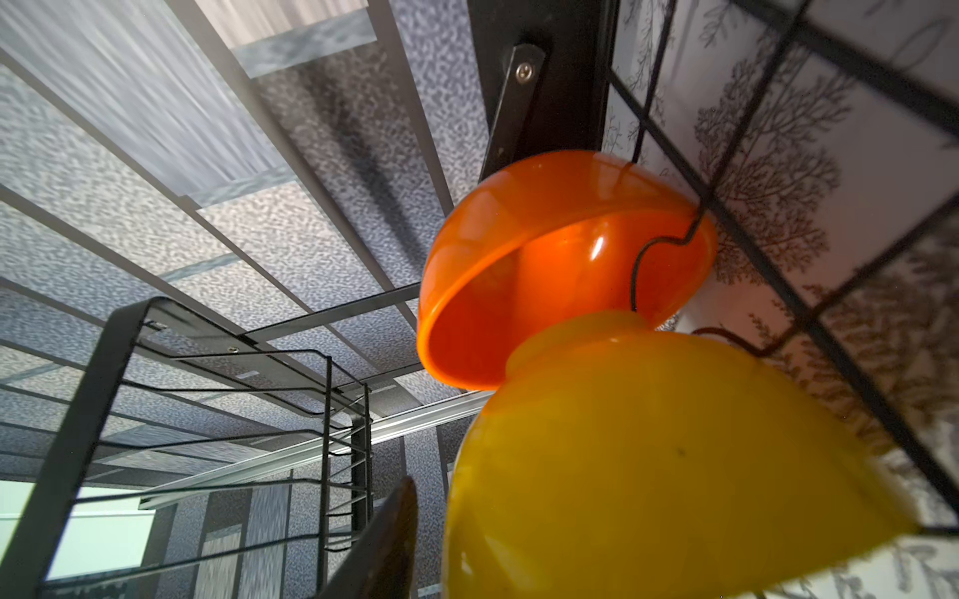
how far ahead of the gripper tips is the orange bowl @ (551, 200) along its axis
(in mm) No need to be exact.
29 mm.
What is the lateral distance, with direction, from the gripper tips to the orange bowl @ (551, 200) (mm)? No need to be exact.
Right 17 mm.
